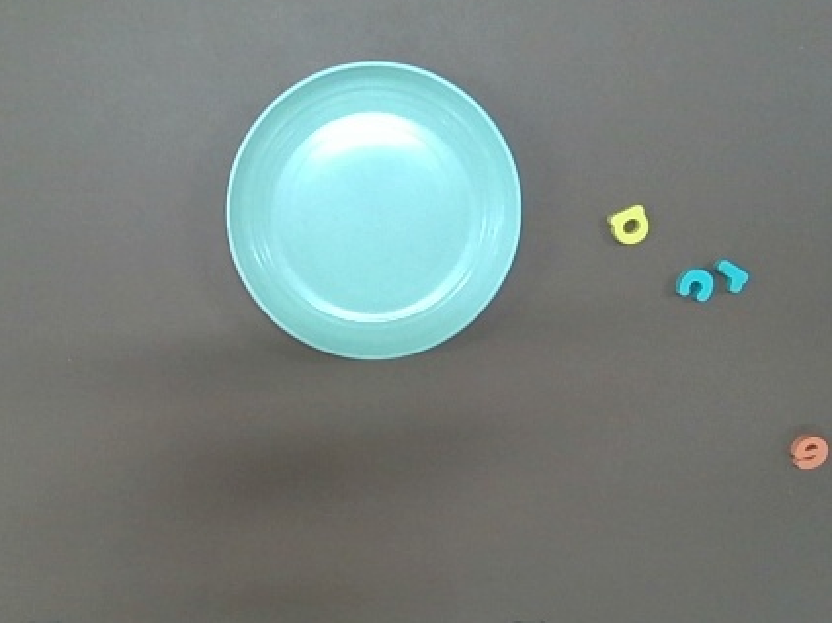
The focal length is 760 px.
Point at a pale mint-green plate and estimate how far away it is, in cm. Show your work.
Pixel: (374, 184)
Opposite edges: (374, 63), (374, 358)
Apparent span = 358 − 63 = 295 px
Actual span ≈ 19.6 cm
Distance from the camera = focal length × actual span ÷ apparent span = 760 × 19.6 ÷ 295 = 50.5 cm
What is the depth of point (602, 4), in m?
0.504
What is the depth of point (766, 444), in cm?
57.8
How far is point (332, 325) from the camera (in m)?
0.536
